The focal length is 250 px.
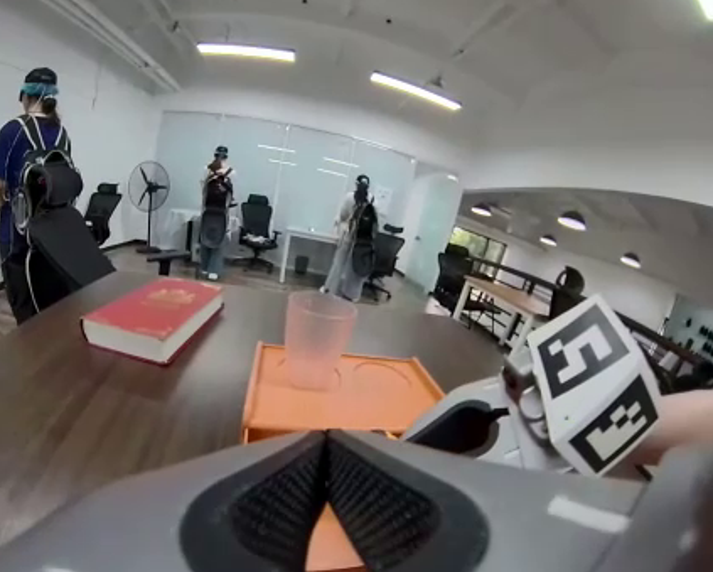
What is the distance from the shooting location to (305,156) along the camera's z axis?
370.0 centimetres

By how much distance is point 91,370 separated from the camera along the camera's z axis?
0.236 meters

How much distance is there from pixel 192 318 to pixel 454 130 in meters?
4.989

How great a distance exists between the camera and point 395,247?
4009 mm

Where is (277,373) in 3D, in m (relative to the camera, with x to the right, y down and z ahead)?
(-0.092, 0.103, 0.277)

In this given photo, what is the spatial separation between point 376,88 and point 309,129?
50.35 inches

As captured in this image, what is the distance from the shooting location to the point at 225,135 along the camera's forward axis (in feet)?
10.840

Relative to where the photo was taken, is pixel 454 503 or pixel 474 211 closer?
pixel 454 503

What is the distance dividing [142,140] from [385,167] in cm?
387.1

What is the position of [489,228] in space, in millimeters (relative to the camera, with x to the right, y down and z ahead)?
(2646, -1154, 4872)

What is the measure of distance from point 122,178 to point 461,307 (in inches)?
190.30

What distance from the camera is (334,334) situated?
255 millimetres

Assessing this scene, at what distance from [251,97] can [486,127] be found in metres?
3.878

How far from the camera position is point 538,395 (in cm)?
14.6

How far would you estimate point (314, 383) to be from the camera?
27.4cm

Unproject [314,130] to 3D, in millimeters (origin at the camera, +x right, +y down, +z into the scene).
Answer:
(-587, -2414, 3622)

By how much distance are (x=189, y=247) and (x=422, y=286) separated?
4003 millimetres

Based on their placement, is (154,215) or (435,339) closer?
(435,339)

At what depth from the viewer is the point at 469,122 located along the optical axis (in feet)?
13.226

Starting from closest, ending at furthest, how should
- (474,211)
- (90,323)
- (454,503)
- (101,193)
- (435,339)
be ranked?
(454,503)
(90,323)
(435,339)
(101,193)
(474,211)

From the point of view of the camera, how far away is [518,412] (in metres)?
0.159

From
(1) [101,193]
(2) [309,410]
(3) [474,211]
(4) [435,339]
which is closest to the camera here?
(2) [309,410]

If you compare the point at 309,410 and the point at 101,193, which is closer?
the point at 309,410
